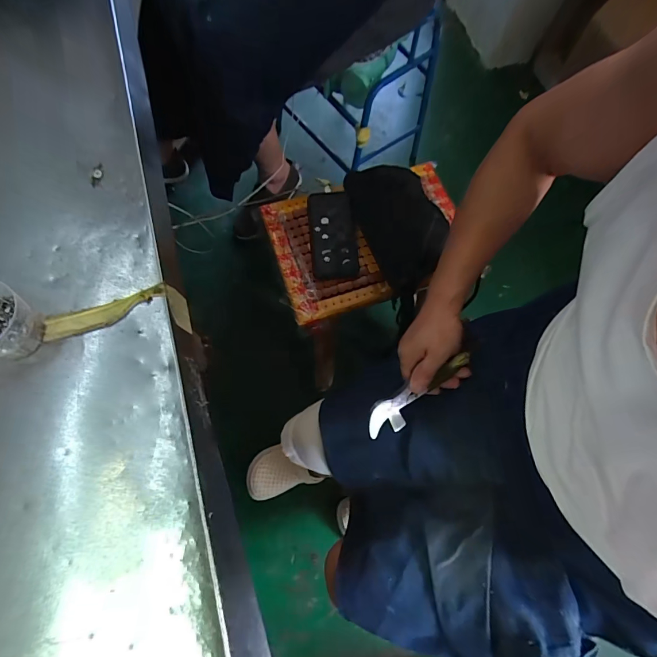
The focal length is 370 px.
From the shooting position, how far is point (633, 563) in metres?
0.244

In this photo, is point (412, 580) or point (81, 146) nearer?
point (81, 146)

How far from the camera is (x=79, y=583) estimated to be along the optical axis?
28.5cm

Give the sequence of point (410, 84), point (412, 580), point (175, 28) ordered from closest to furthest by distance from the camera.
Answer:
point (412, 580), point (175, 28), point (410, 84)

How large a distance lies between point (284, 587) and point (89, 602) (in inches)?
30.66

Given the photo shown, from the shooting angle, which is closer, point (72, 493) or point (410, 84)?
point (72, 493)

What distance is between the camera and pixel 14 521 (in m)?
0.294

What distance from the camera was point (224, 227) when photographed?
123.0cm

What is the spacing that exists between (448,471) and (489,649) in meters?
0.199

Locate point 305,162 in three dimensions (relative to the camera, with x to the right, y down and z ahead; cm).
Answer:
(-8.8, -62.6, 139.1)

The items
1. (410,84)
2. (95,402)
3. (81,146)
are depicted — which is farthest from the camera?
(410,84)

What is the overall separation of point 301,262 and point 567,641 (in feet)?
1.974

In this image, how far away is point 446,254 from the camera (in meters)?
0.448

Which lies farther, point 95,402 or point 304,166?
point 304,166

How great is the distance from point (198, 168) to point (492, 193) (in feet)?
3.555

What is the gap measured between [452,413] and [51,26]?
2.422 ft

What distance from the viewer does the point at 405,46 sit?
1.062 m

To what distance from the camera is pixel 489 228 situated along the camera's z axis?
1.416 feet

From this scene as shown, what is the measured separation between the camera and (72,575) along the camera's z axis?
28.7 cm

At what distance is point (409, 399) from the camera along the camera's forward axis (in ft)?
1.540

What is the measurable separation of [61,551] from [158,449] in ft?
0.330

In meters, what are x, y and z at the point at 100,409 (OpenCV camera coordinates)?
(-0.198, 0.071, 0.322)

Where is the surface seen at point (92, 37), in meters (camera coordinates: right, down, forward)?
(-0.305, -0.375, 0.476)
